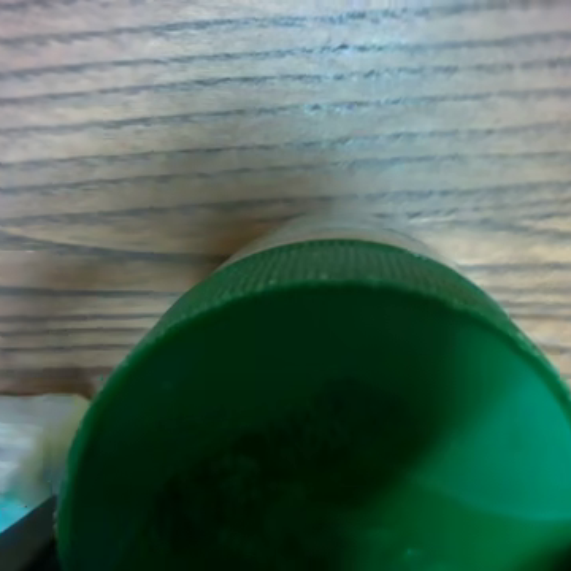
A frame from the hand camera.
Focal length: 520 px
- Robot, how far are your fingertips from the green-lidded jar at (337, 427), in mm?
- Roughly 36 mm
